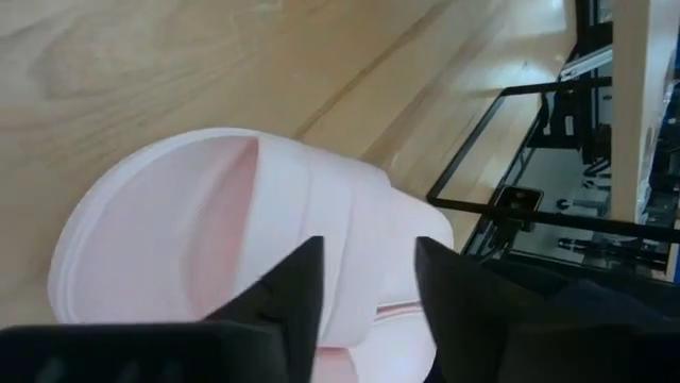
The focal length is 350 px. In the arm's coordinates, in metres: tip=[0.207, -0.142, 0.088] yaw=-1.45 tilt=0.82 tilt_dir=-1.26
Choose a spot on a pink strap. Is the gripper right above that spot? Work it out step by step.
Pink strap: pixel (340, 214)
Where the gripper would land: (283, 224)
Offset right in the picture ≈ 0.028 m
Offset up in the picture ≈ 0.000 m
Picture right, in the arm's axes = (cos(yaw), sin(yaw)) = (cos(-1.45), sin(-1.45)) = (0.121, -0.993)
Picture up, in the arm's axes = (-sin(yaw), cos(yaw)) = (0.993, 0.121)
Move = offset right × picture right + offset up × picture up = 0.028 × (0.121, -0.993) + 0.000 × (0.993, 0.121) = (0.003, -0.028) m
Target = tip + move = (0.207, -0.142) + (0.003, -0.028) = (0.210, -0.170) m
Length of the move = √(0.003² + (-0.028)²) = 0.028 m
Lined up (within 0.02 m)? 0.028 ≥ 0.02, so no
